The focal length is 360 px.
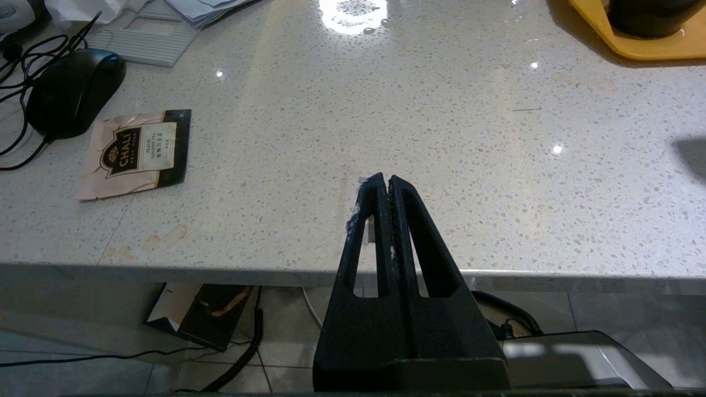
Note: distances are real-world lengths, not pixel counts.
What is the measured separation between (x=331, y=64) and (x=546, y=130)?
0.214 metres

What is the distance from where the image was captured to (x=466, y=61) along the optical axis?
1.148ft

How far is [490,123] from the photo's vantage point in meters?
0.307

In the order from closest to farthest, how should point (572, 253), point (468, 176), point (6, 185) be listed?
point (572, 253)
point (468, 176)
point (6, 185)

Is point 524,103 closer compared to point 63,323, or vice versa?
point 524,103

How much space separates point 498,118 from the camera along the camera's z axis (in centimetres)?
30.9

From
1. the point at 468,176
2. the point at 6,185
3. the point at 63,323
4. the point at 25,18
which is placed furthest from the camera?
the point at 63,323

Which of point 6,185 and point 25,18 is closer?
point 6,185

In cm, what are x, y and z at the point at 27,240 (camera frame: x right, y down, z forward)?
(-27.3, 3.1, 29.7)

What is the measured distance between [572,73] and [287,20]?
0.308 m

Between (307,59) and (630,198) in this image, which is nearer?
(630,198)

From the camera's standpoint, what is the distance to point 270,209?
28.4cm

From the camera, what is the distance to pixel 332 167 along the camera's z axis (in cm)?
29.9

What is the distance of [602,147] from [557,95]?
0.207 feet

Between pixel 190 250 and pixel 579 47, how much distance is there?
1.314 feet

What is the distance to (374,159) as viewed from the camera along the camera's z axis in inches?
11.75

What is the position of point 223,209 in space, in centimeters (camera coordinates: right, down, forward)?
(-10.6, 0.5, 28.9)

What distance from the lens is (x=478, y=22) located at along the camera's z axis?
1.241 ft

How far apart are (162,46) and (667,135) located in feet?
1.646

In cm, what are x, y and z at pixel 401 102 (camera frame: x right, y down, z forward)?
(4.4, -9.3, 32.9)

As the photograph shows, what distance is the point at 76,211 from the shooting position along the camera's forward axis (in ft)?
1.004

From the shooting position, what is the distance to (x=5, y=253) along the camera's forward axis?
29.5cm

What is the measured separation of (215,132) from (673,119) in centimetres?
39.6
